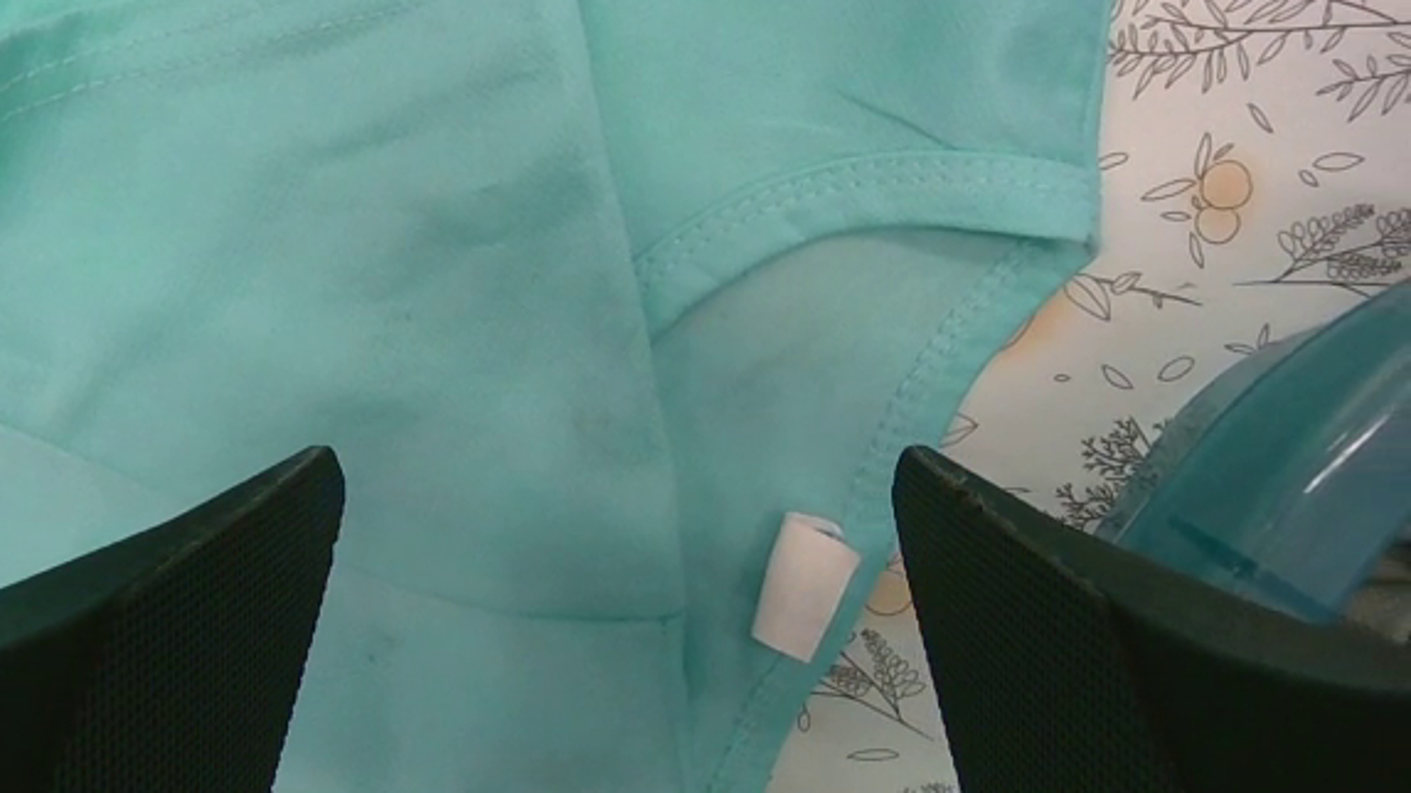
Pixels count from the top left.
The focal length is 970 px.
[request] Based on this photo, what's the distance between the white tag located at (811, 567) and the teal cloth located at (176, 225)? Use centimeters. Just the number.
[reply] 14.6
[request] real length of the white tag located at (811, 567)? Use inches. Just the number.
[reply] 1.1
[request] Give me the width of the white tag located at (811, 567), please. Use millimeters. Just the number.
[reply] 16
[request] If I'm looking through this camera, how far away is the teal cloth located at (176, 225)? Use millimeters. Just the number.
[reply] 196
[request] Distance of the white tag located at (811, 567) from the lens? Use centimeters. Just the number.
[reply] 19.5
